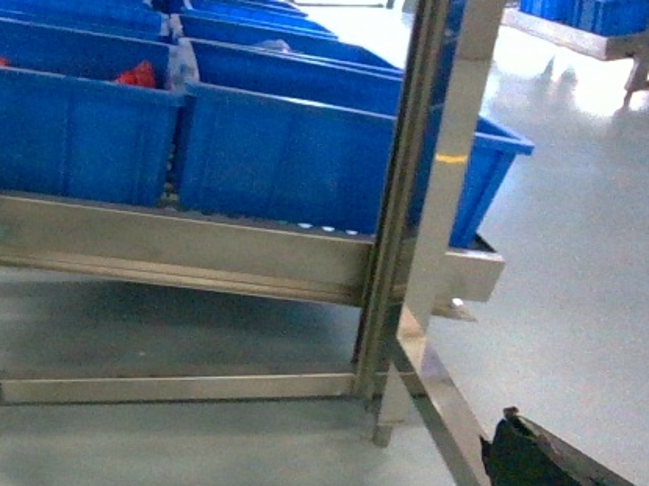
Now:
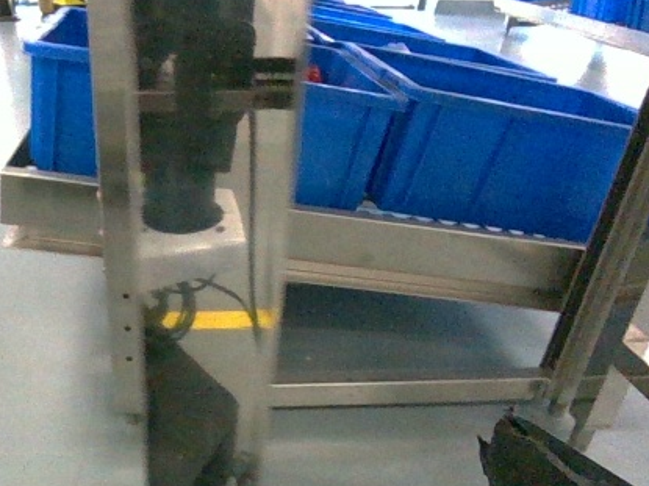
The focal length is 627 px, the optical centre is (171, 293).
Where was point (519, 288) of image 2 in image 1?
[319, 283]
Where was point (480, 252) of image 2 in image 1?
[270, 247]
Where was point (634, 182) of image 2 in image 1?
[396, 177]
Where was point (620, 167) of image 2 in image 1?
[387, 163]
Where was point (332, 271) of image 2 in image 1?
[126, 266]
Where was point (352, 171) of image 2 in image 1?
[141, 166]
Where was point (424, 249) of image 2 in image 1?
[215, 244]
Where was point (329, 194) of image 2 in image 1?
[122, 190]
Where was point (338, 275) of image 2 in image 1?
[134, 270]
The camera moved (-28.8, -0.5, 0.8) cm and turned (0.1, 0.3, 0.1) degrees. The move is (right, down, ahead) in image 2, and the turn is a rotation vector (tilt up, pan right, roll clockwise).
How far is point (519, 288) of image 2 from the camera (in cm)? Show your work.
Match in image 1: (319, 283)
Lens distortion: small
Without the rotation = (319, 283) rotated by (-0.1, -0.3, -0.1) degrees = (316, 284)
Parallax in x = 316 − 519 = -203 px
Pixels from centre = 316 − 171 = 145 px
Depth = (focal length × move right − pixels from centre × move ahead) / parallax = (627 × (-28.8) − 145 × 0.8) / (-203) = (-18057.6 − 116) / (-203) = -18173.6 / (-203) = 89.5 cm
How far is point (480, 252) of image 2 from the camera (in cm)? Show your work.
Match in image 1: (270, 247)
Lens distortion: small
Without the rotation = (270, 247) rotated by (-0.1, -0.3, -0.1) degrees = (267, 248)
Parallax in x = 267 − 480 = -213 px
Pixels from centre = 267 − 171 = 96 px
Depth = (focal length × move right − pixels from centre × move ahead) / parallax = (627 × (-28.8) − 96 × 0.8) / (-213) = (-18057.6 − 76.8) / (-213) = -18134.4 / (-213) = 85.1 cm
